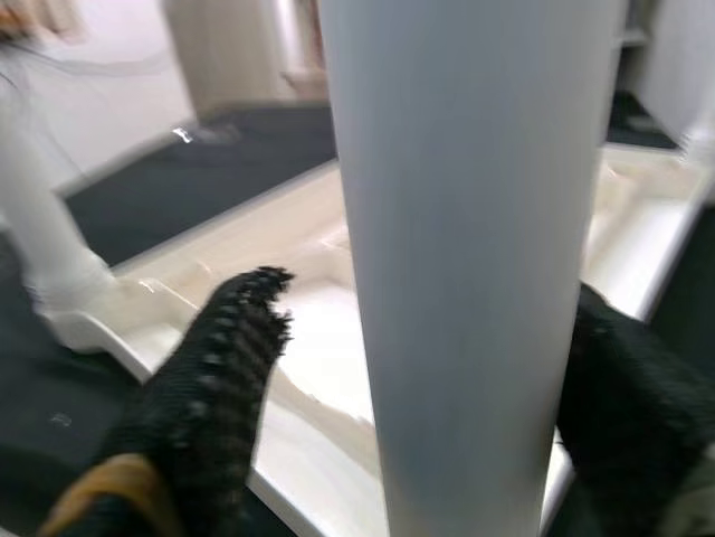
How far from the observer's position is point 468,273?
57mm

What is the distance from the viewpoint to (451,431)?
0.224 ft

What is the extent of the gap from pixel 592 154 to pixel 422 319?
0.097 feet

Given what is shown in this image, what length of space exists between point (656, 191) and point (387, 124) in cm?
42.8

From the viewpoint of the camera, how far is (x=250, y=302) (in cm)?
8.1

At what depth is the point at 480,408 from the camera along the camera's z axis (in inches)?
2.58

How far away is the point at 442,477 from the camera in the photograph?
73mm

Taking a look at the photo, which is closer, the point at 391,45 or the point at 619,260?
the point at 391,45

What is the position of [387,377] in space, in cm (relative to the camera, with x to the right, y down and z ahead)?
(0.4, 1.7, 6.9)

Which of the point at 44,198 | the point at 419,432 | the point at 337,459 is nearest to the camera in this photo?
the point at 419,432

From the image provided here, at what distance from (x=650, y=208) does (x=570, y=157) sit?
0.408 meters

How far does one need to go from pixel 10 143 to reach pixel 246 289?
0.323m

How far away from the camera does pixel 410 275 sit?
5.9 cm

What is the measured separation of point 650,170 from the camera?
395 millimetres

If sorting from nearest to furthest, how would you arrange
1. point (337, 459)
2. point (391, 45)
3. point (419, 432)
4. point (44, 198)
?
point (391, 45) → point (419, 432) → point (337, 459) → point (44, 198)

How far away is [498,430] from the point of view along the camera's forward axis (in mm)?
67

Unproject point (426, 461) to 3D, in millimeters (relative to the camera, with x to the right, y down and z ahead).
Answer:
(11, 32, 73)

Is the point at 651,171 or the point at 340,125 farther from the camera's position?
the point at 651,171

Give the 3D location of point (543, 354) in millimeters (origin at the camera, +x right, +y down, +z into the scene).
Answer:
(26, 13, 63)

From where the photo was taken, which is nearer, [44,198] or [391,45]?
[391,45]

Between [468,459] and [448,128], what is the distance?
50 millimetres

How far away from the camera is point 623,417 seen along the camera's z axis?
0.063 meters
